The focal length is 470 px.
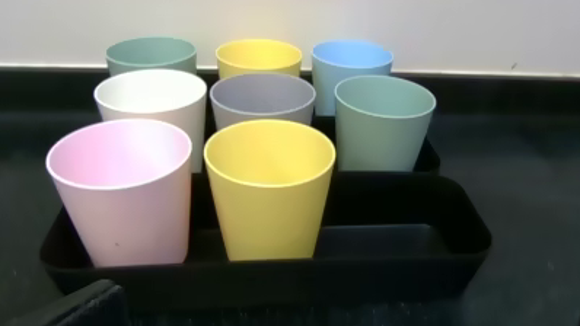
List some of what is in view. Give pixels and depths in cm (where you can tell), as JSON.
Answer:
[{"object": "tray", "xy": [308, 275], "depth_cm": 28.6}, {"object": "pink cup", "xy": [121, 191], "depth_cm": 25.5}, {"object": "yellow cup", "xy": [268, 185]}]

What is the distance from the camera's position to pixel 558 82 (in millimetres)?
531

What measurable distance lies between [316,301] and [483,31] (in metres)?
0.360

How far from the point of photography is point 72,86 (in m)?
0.522

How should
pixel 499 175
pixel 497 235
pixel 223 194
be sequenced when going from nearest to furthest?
pixel 223 194
pixel 497 235
pixel 499 175

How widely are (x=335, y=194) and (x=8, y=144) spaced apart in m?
0.330

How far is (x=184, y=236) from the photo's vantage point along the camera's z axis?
312 mm

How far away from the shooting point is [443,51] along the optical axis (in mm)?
510

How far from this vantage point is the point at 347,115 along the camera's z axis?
14.18 inches

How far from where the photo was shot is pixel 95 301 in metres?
0.092

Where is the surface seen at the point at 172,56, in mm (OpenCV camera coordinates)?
(-111, -102, 464)

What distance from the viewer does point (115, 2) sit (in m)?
0.482

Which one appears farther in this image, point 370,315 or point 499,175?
point 499,175

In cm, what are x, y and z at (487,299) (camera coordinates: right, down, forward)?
(13.3, 9.1, 30.5)

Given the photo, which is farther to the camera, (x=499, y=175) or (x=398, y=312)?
(x=499, y=175)

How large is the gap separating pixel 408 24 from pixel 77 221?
14.68 inches

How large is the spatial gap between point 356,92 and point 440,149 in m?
0.130

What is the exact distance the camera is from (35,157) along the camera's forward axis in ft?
1.484
